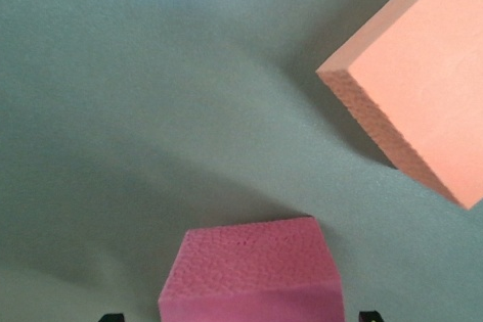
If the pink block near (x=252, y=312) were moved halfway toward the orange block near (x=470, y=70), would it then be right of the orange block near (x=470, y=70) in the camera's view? No.
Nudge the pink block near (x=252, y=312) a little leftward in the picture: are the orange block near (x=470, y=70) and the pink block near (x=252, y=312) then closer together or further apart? Further apart.
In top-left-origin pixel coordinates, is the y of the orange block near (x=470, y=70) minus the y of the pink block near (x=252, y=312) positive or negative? Negative.
